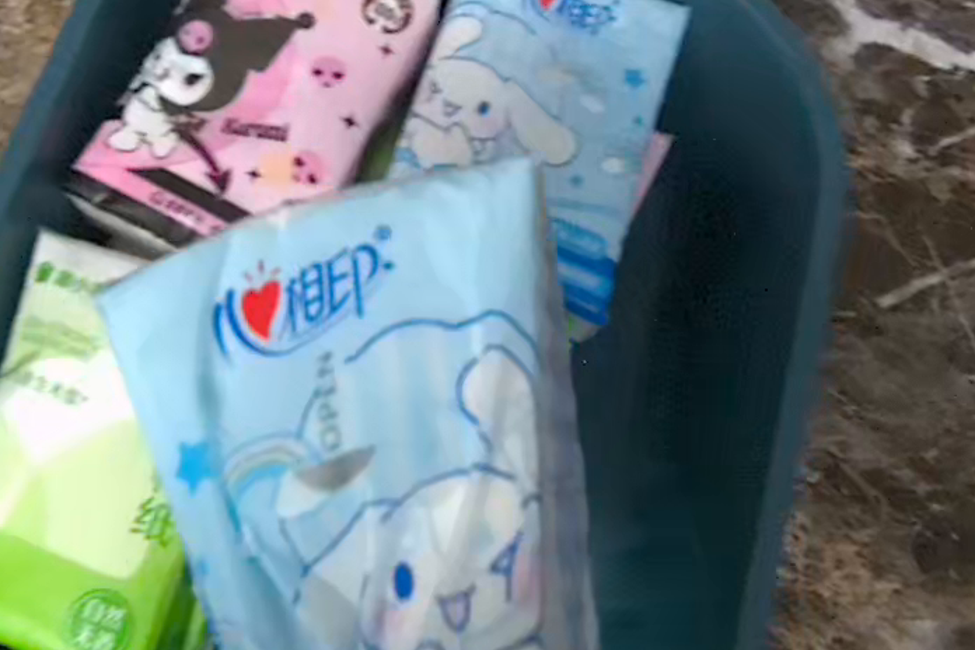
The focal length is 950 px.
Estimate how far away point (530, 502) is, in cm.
9.3
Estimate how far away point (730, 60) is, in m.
0.216
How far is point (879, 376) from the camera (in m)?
0.261
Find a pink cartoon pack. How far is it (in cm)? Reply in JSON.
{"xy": [278, 67], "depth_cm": 20.2}
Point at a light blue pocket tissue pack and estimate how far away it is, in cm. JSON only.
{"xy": [343, 353], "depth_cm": 9.9}
